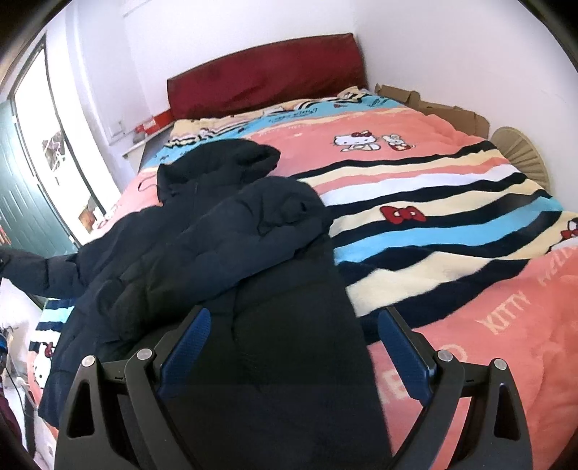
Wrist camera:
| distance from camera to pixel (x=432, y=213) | 13 inches. |
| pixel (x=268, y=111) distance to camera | 49 inches. |
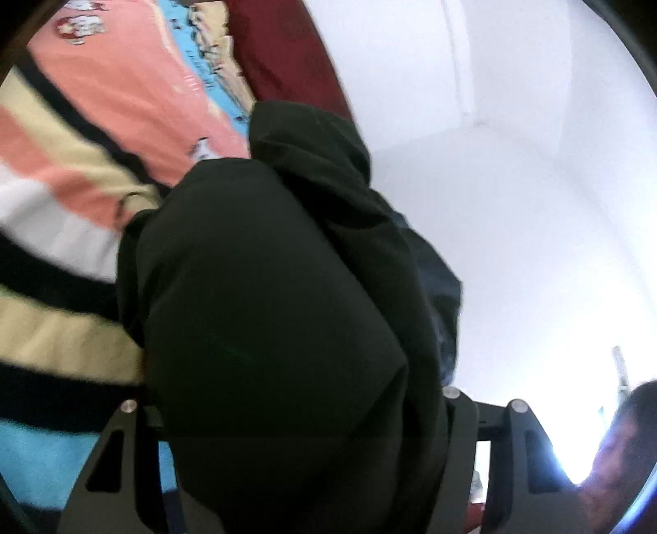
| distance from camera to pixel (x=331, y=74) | 45 inches. |
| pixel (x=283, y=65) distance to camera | 39 inches. |
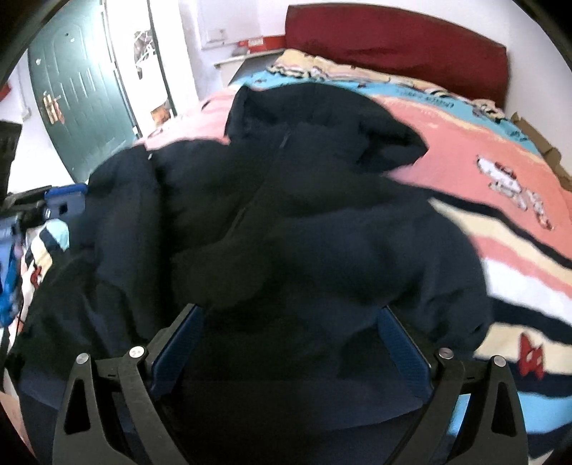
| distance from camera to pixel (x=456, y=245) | 5 inches. |
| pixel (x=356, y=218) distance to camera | 6 inches. |
